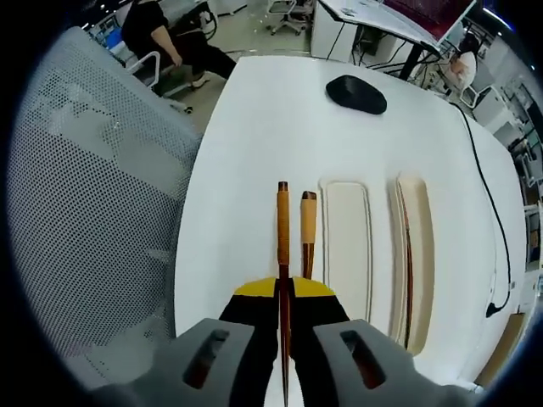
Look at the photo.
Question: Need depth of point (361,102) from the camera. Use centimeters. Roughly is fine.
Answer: roughly 22 centimeters

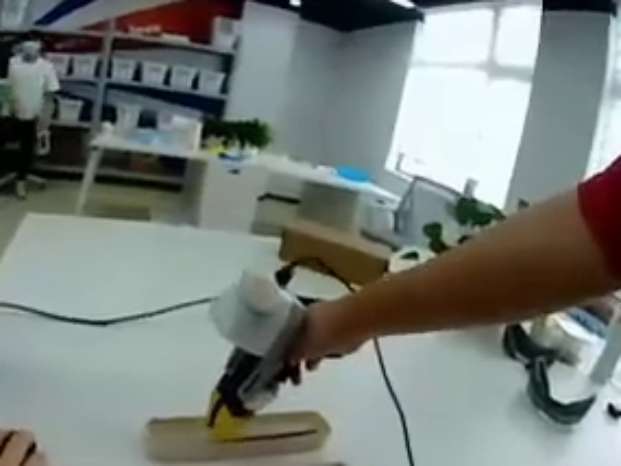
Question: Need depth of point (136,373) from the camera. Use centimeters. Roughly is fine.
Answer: roughly 59 centimeters

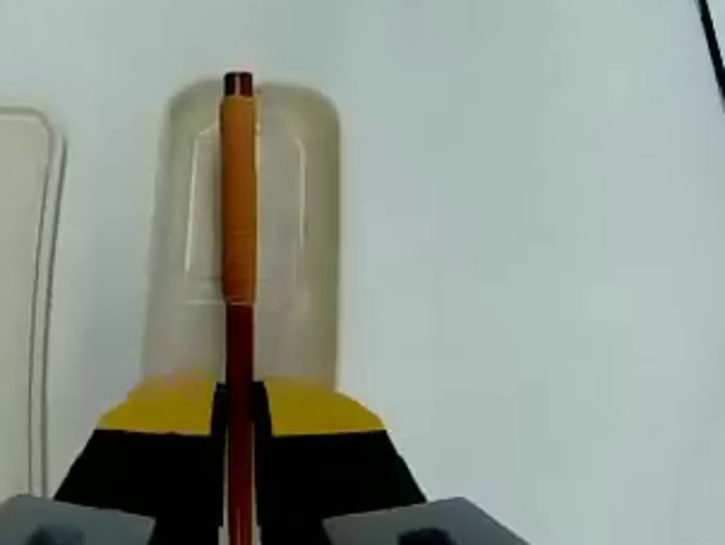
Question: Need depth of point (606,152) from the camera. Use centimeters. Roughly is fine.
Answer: roughly 20 centimeters

